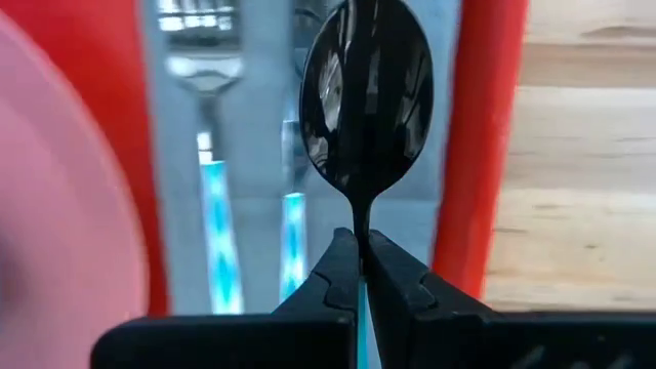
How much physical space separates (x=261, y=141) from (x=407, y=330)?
0.321 ft

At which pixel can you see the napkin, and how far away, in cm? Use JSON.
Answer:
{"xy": [256, 122], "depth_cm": 13.5}

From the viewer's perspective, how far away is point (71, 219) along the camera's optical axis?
0.161 m

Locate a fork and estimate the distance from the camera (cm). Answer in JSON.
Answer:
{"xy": [205, 76], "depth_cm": 13.1}

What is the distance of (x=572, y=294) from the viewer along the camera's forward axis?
0.162 m

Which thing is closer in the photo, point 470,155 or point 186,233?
point 470,155

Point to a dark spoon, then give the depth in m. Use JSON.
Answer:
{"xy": [366, 92], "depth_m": 0.087}

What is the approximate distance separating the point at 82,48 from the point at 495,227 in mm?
199

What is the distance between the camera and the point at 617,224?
151 mm

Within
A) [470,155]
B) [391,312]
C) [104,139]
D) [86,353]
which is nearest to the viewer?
[391,312]

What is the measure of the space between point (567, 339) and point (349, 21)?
3.07 inches

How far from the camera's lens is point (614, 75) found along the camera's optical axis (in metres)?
0.134

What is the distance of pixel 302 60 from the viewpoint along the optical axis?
0.126 m

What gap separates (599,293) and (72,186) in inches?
10.15

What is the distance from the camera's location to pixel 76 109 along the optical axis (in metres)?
0.126

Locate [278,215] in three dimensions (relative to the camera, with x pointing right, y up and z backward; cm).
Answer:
(-2.4, -1.3, -14.6)

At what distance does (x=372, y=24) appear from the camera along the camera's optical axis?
83mm

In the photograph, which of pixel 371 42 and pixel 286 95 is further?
pixel 286 95

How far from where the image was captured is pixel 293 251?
14.9cm

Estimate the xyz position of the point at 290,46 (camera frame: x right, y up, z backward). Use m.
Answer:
(-0.016, 0.053, -0.125)
